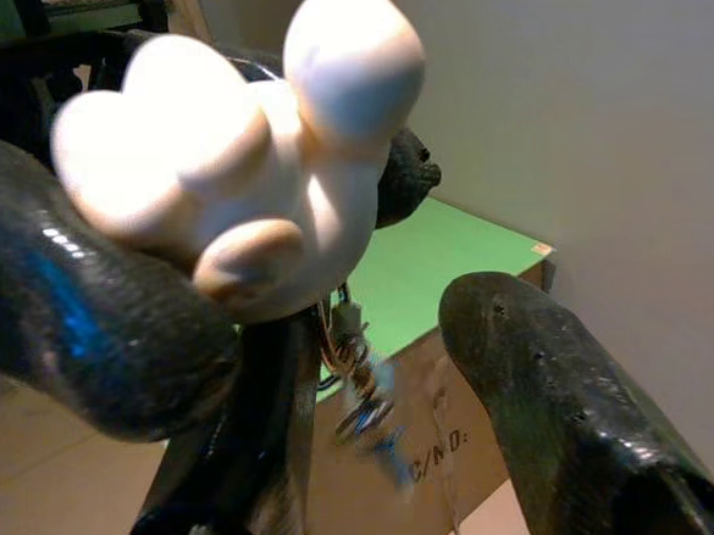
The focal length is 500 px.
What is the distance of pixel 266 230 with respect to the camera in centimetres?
6.3

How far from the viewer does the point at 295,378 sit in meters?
0.072

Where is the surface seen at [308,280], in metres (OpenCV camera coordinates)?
(-0.007, 0.002, 0.072)

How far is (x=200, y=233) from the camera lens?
0.061m

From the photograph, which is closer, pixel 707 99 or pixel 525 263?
pixel 707 99

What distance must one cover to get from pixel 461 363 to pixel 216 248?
5.1cm

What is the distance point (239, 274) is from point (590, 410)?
0.046 metres

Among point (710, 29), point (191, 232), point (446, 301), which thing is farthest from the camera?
point (710, 29)

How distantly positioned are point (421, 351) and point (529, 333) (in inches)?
22.74

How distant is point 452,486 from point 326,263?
0.835 meters

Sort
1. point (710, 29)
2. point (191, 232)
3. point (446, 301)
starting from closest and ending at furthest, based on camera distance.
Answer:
point (191, 232), point (446, 301), point (710, 29)

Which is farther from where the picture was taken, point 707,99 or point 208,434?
point 707,99

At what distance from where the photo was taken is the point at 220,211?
0.199ft

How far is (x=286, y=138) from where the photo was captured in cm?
6.4

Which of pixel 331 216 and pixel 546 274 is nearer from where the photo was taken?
pixel 331 216

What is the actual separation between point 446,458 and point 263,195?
789 millimetres

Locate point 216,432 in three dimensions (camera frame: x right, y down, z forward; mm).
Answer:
(-19, 22, 65)

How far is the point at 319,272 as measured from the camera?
0.242 ft

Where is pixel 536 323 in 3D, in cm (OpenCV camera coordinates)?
(2.7, 0.8, 7.3)

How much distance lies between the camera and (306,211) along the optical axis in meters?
0.069

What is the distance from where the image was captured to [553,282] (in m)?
0.771

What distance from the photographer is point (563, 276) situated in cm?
75.0

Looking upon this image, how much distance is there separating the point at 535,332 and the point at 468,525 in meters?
0.932
